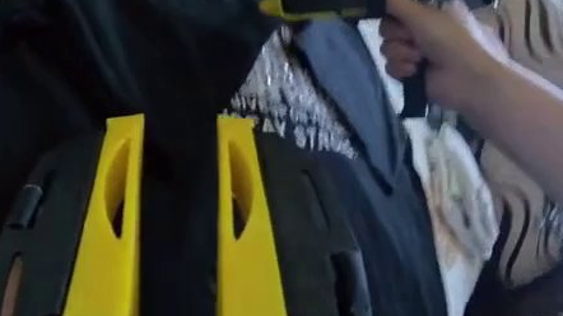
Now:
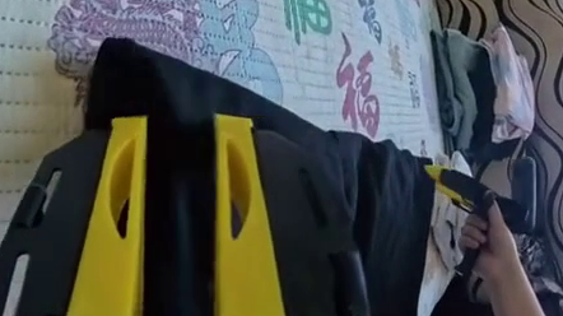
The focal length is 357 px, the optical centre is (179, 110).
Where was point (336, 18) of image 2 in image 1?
out of view
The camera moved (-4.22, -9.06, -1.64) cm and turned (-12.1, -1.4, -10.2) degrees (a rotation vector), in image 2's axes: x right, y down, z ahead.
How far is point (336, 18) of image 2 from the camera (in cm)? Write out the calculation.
Same point in image 1: out of view, so can't triangulate
Depth ≈ 38.1 cm
